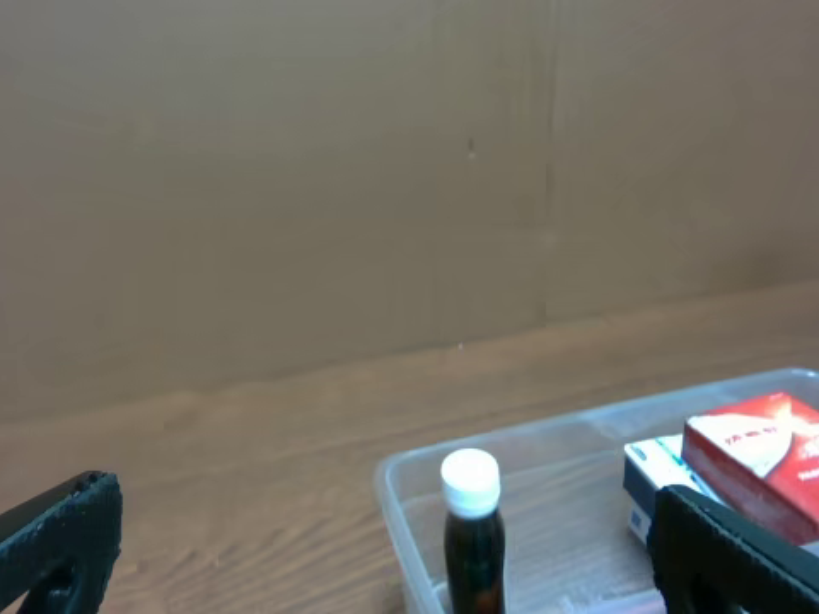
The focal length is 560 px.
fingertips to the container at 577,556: 13.0 centimeters to the right, 24.0 centimeters down, 18.9 centimeters forward
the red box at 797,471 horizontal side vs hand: right
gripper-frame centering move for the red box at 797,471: 21.5 centimeters to the right, 12.9 centimeters down
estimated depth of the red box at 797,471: 28.5 centimeters
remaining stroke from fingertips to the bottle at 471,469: 14.8 centimeters
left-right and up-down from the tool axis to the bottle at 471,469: 4.5 centimeters to the right, 12.7 centimeters down
